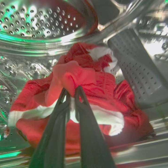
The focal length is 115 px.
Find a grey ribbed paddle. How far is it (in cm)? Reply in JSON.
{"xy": [136, 70], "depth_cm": 23.1}
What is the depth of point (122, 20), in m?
0.30
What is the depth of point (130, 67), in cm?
24.1
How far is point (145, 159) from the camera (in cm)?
11.3
